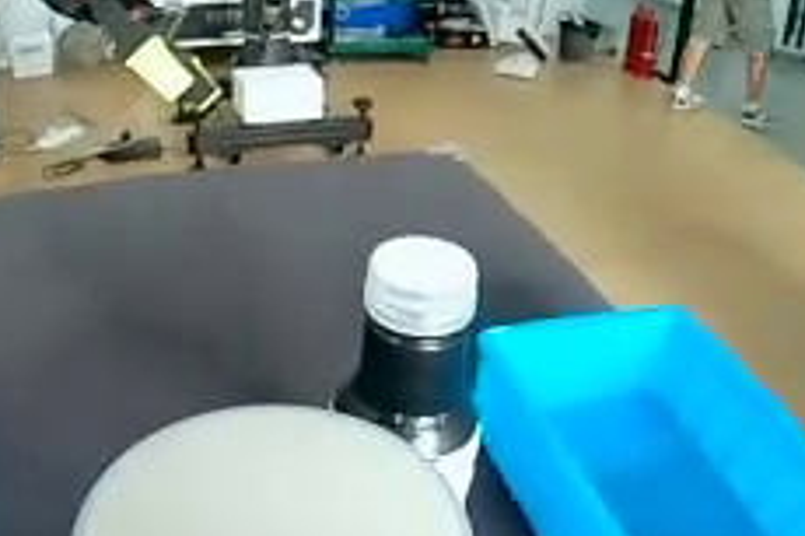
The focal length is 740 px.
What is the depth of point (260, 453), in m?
0.087
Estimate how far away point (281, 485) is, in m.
0.083
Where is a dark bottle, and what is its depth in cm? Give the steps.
Position in the image: (407, 387)
Edge pixels: (358, 366), (474, 366)
Apparent size = 474 − 358 = 116 px
Physical size ≈ 4.3 cm
Depth = focal length × physical size ÷ apparent size = 740 × 4.3 ÷ 116 = 27.4 cm
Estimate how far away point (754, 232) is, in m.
2.466
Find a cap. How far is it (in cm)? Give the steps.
Position in the image: (425, 282)
Edge pixels: (365, 287), (477, 287)
Apparent size = 477 − 365 = 112 px
Physical size ≈ 3.9 cm
Depth = focal length × physical size ÷ apparent size = 740 × 3.9 ÷ 112 = 25.8 cm
